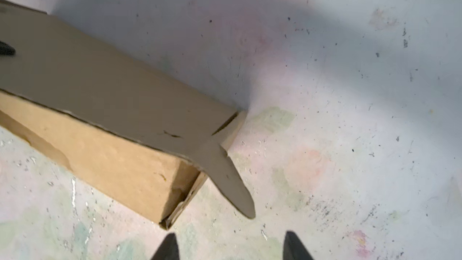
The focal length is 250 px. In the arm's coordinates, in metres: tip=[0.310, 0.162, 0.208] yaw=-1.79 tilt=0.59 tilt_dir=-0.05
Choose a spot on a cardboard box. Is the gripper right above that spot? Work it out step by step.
Cardboard box: pixel (115, 128)
Spot straight below the gripper: (243, 172)
Gap right in the picture ≈ -0.049 m
Gap up in the picture ≈ 0.042 m
Picture right, in the arm's axes = (cos(yaw), sin(yaw)) = (cos(-1.79), sin(-1.79)) = (-0.217, -0.976)
Picture up, in the arm's axes = (-sin(yaw), cos(yaw)) = (0.976, -0.217)
Move = gap right × picture right + gap up × picture up = -0.049 × (-0.217, -0.976) + 0.042 × (0.976, -0.217) = (0.052, 0.039) m
Goal = tip + move = (0.310, 0.162) + (0.052, 0.039) = (0.362, 0.201) m
Distance to move = √(0.052² + 0.039²) = 0.065 m
Lined up (within 0.02 m)? 0.065 ≥ 0.02, so no
